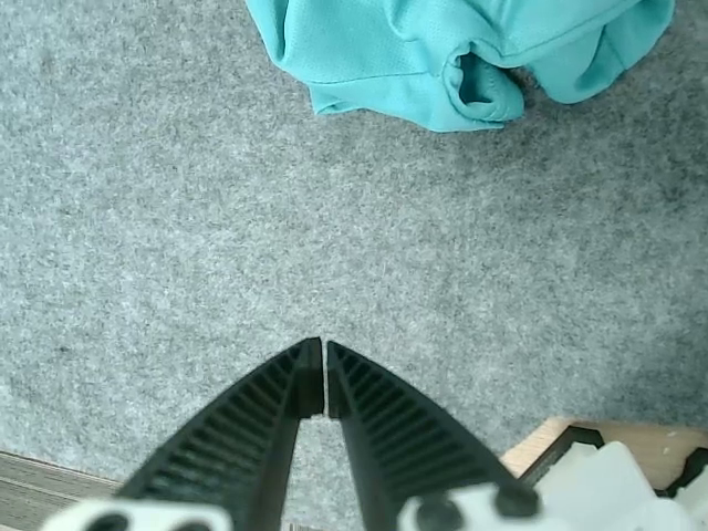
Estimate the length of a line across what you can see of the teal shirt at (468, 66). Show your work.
Physical size ≈ 13.8 cm
Endpoints: (278, 66), (631, 66)
Size in pixels = 631 − 278 = 353 px
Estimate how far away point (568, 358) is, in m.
0.23
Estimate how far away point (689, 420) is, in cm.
22.0
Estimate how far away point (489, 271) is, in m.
0.23
